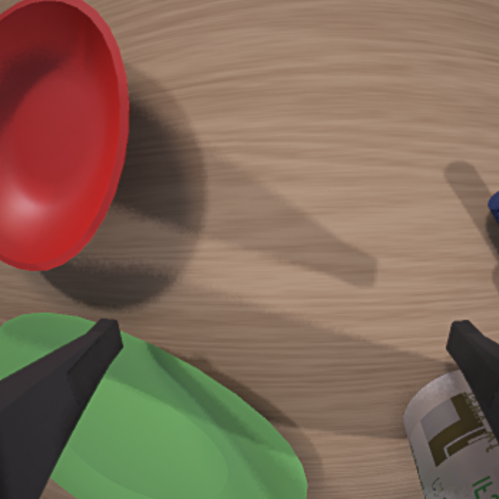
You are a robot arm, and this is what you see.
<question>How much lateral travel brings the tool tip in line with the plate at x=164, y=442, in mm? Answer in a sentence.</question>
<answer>To be in line with the plate at x=164, y=442, the fingertips should slide 65 mm left.</answer>
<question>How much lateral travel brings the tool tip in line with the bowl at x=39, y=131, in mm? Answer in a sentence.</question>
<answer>To be in line with the bowl at x=39, y=131, the fingertips should slide 102 mm left.</answer>
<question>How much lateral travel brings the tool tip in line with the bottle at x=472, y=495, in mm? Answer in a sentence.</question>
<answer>To be in line with the bottle at x=472, y=495, the fingertips should slide 64 mm right.</answer>
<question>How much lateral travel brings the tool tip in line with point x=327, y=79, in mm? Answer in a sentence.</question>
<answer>To be in line with point x=327, y=79, the fingertips should slide 14 mm right.</answer>
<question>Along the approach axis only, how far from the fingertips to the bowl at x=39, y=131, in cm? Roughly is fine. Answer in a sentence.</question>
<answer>The fingertips would draw level with the bowl at x=39, y=131 after a forward move of 3 cm.</answer>
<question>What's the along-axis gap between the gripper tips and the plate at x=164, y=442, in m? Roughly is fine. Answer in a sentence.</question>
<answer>Depth-wise, along the approach, the plate at x=164, y=442 lies in front of the fingers by 0.03 m.</answer>
